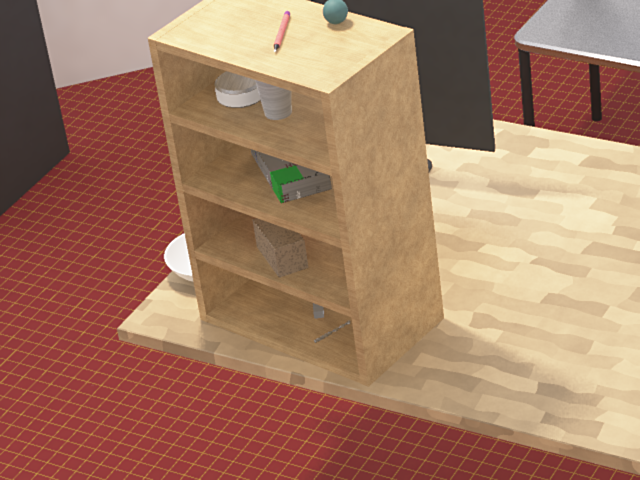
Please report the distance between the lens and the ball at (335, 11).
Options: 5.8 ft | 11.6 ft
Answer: 11.6 ft
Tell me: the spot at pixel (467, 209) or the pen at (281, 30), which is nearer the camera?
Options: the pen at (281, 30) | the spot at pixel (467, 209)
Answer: the pen at (281, 30)
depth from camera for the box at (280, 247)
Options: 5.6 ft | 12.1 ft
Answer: 12.1 ft
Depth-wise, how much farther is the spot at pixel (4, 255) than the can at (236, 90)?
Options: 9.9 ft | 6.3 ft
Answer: 6.3 ft
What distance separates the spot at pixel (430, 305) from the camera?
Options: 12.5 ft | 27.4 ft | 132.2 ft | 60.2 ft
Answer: 12.5 ft
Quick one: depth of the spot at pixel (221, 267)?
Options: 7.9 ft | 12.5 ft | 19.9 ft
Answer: 12.5 ft
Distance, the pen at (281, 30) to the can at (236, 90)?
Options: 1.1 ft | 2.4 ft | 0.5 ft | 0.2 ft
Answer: 0.5 ft
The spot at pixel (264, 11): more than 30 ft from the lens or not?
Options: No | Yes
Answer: No
